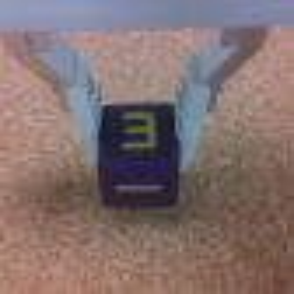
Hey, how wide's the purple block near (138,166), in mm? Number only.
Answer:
34
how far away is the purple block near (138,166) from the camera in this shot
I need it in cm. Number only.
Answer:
16.0
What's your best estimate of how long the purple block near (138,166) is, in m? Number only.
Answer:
0.047
